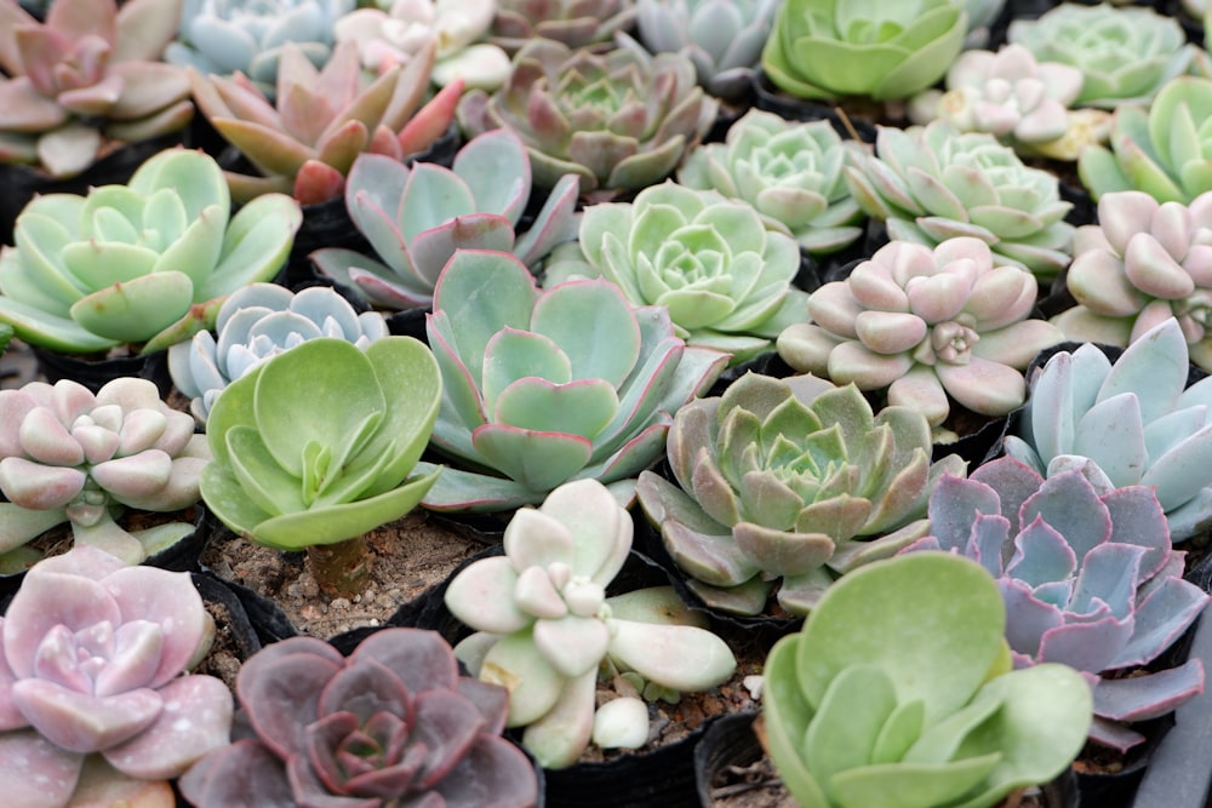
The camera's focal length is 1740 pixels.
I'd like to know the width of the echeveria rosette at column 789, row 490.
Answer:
8.0cm
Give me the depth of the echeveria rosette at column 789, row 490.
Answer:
42.9cm
